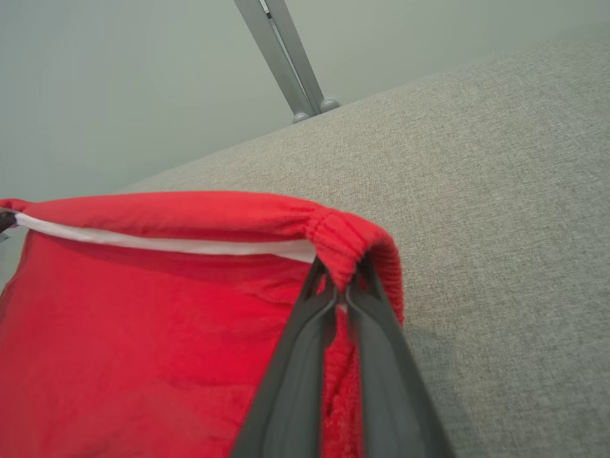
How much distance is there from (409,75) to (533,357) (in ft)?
1.837

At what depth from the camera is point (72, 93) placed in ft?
1.934

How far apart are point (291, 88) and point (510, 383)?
22.58 inches

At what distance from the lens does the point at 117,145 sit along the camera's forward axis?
67.2 cm

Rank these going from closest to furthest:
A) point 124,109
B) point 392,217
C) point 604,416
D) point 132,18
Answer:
point 604,416 → point 392,217 → point 132,18 → point 124,109

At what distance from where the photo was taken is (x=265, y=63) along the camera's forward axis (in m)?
0.548

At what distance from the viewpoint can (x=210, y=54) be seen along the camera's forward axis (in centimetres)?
53.9

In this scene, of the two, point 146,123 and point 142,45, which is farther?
point 146,123

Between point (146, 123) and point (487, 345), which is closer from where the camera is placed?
point (487, 345)

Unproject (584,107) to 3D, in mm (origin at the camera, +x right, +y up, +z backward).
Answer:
(189, 83, -191)

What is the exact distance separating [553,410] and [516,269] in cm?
6.2

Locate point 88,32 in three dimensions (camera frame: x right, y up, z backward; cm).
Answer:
(-34.8, 31.7, -51.3)

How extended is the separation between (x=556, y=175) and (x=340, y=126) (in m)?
0.181

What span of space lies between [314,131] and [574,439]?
0.941ft

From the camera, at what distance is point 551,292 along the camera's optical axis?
13.4 centimetres

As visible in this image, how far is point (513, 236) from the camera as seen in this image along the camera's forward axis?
15.6cm

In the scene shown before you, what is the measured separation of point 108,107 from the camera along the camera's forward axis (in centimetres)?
60.9

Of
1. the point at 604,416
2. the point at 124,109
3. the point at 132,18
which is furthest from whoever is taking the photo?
the point at 124,109

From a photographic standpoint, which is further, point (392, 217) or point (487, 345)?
point (392, 217)

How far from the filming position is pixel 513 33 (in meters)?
0.495

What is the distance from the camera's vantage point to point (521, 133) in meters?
0.198

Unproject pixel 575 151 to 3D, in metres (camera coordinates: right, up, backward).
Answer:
(0.164, 0.047, -0.173)

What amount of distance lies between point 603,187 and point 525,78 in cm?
12.9
